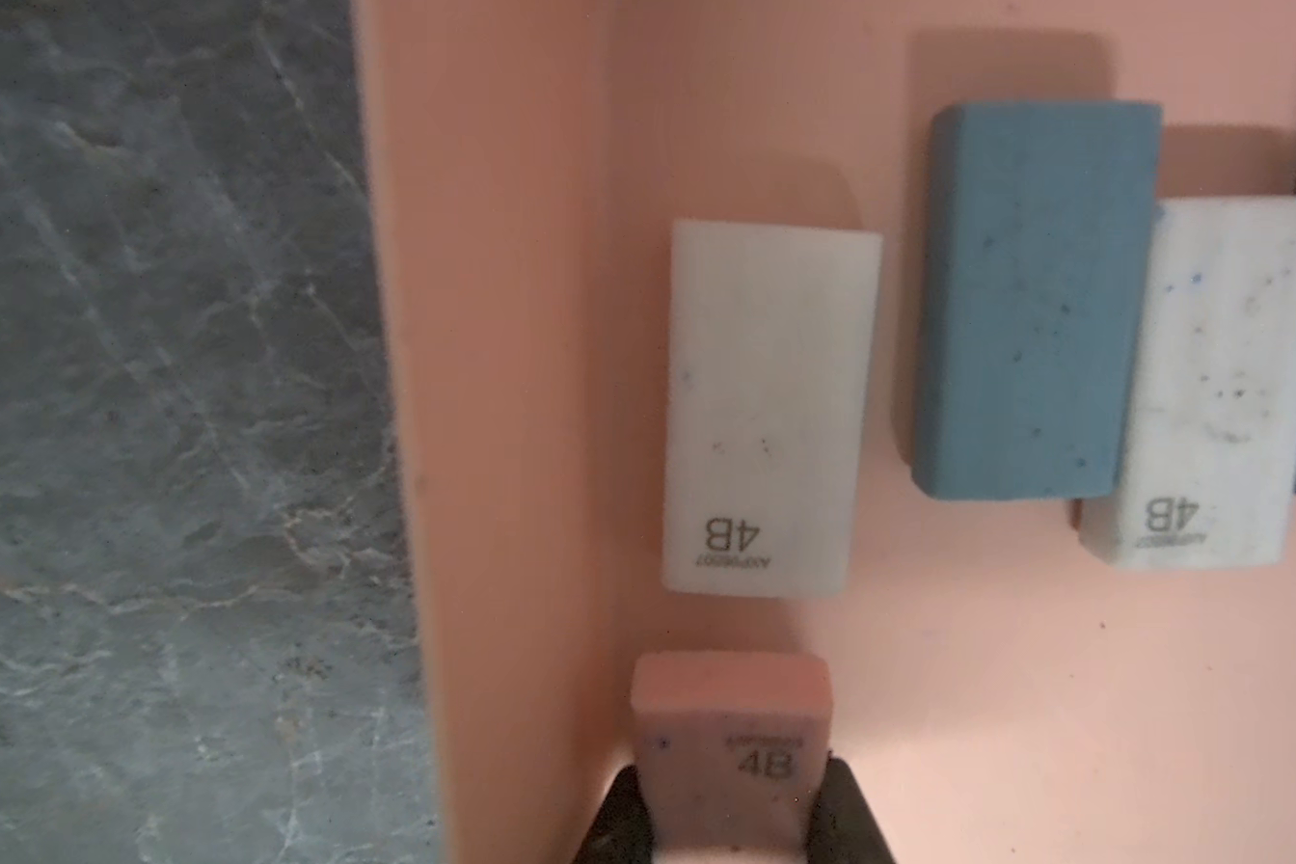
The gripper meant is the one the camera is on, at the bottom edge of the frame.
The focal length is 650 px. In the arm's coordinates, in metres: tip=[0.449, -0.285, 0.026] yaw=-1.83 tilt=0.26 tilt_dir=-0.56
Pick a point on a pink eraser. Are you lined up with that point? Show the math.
Pink eraser: at (726, 713)
Going straight down, the gripper lands at: (733, 808)
Error right in the picture: about -0.002 m
Error up in the picture: about 0.023 m
Picture right, in the arm's axes = (cos(yaw), sin(yaw)) = (cos(-1.83), sin(-1.83)) = (-0.256, -0.967)
Picture up, in the arm's axes = (-sin(yaw), cos(yaw)) = (0.967, -0.256)
Move = error right * picture right + error up * picture up = -0.002 * (-0.256, -0.967) + 0.023 * (0.967, -0.256) = (0.023, -0.004) m
Target = tip + move = (0.449, -0.285) + (0.023, -0.004) = (0.472, -0.289) m
Length of the move = sqrt(0.023^2 + (-0.004)^2) = 0.023 m
Lined up (within 0.02 m)? 0.023 >= 0.02, so no
